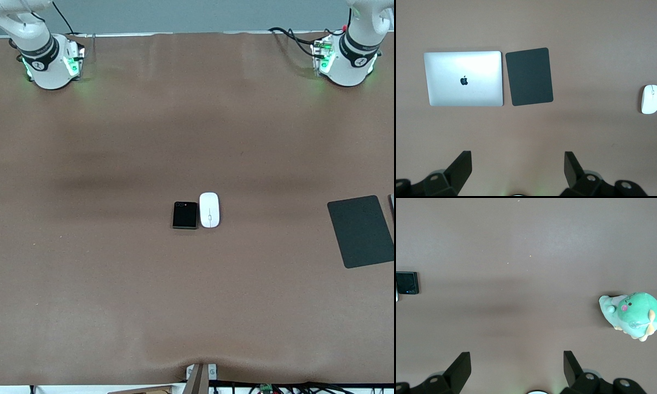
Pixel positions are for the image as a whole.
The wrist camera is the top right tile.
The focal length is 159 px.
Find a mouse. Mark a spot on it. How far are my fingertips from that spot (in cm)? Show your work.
Where the fingertips would meet: at (517, 159), depth: about 16.4 cm
Mouse: at (648, 99), depth: about 58.5 cm
Ahead = object depth - fingertip depth = 58.5 - 16.4 = 42.1 cm
Right of the fingertips: about 46.4 cm
Down from the fingertips: about -6.5 cm
Distance = sqrt(ahead^2 + right^2 + down^2) = sqrt(42.1^2 + 46.4^2 + (-6.5)^2) = 63.0 cm
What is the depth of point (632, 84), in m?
0.602
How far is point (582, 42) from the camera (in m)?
0.582
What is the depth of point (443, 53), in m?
0.607
